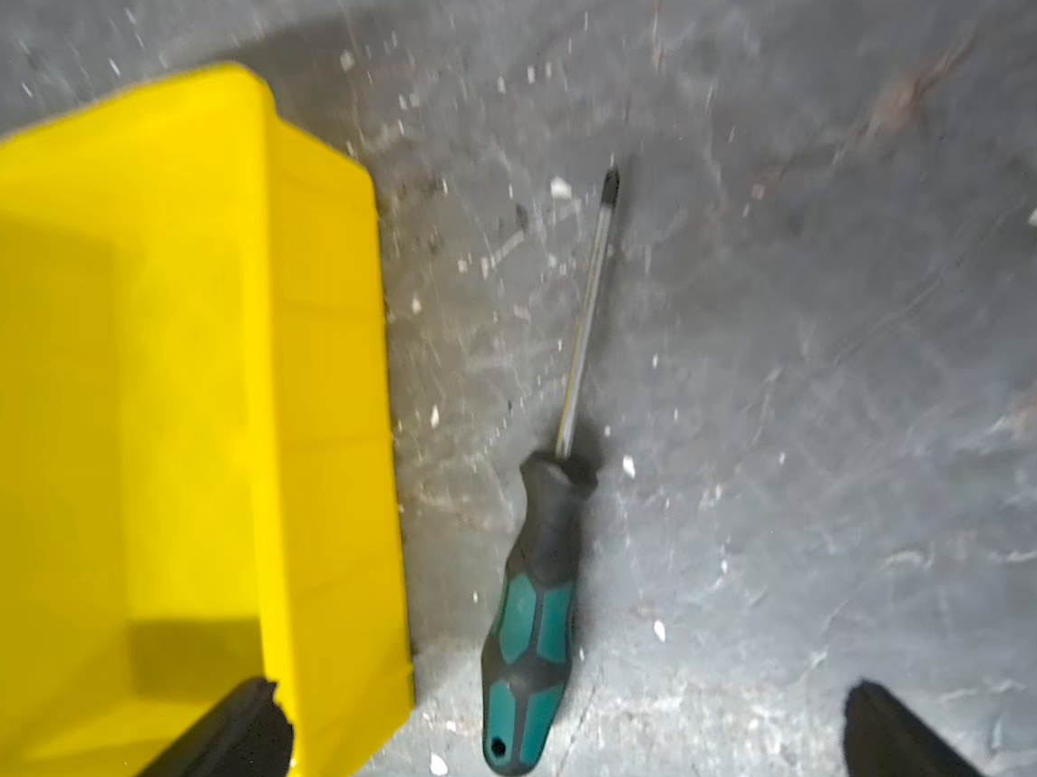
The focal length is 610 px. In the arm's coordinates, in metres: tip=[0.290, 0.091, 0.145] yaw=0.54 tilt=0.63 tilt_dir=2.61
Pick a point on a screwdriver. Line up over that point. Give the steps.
Screwdriver: at (525, 657)
Where the gripper would land: (704, 539)
Error right in the image ≈ -0.057 m
Error up in the image ≈ -0.036 m
Image right, in the arm's axes = (cos(yaw), sin(yaw)) = (cos(0.54), sin(0.54)) = (0.858, 0.514)
Image up, in the arm's axes = (-sin(yaw), cos(yaw)) = (-0.514, 0.858)
Move = error right * image right + error up * image up = -0.057 * (0.858, 0.514) + (-0.036) * (-0.514, 0.858) = (-0.030, -0.060) m
Goal = tip + move = (0.290, 0.091) + (-0.030, -0.060) = (0.260, 0.031) m
Length of the move = sqrt((-0.030)^2 + (-0.060)^2) = 0.067 m
Lined up already (within 0.02 m)? 0.067 >= 0.02, so no
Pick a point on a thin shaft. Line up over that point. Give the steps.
Thin shaft: at (610, 188)
Where the gripper would land: (704, 539)
Error right in the image ≈ -0.032 m
Error up in the image ≈ 0.120 m
Image right, in the arm's axes = (cos(yaw), sin(yaw)) = (cos(0.54), sin(0.54)) = (0.858, 0.514)
Image up, in the arm's axes = (-sin(yaw), cos(yaw)) = (-0.514, 0.858)
Move = error right * image right + error up * image up = -0.032 * (0.858, 0.514) + 0.120 * (-0.514, 0.858) = (-0.089, 0.087) m
Goal = tip + move = (0.290, 0.091) + (-0.089, 0.087) = (0.201, 0.178) m
Length of the move = sqrt((-0.089)^2 + 0.087^2) = 0.124 m
Lined up already (within 0.02 m)? 0.124 >= 0.02, so no
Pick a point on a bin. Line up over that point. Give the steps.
Bin: at (169, 532)
Where the gripper would land: (704, 539)
Error right in the image ≈ -0.258 m
Error up in the image ≈ -0.014 m
Image right, in the arm's axes = (cos(yaw), sin(yaw)) = (cos(0.54), sin(0.54)) = (0.858, 0.514)
Image up, in the arm's axes = (-sin(yaw), cos(yaw)) = (-0.514, 0.858)
Move = error right * image right + error up * image up = -0.258 * (0.858, 0.514) + (-0.014) * (-0.514, 0.858) = (-0.214, -0.145) m
Goal = tip + move = (0.290, 0.091) + (-0.214, -0.145) = (0.076, -0.054) m
Length of the move = sqrt((-0.214)^2 + (-0.145)^2) = 0.258 m
Lined up already (within 0.02 m)? 0.258 >= 0.02, so no
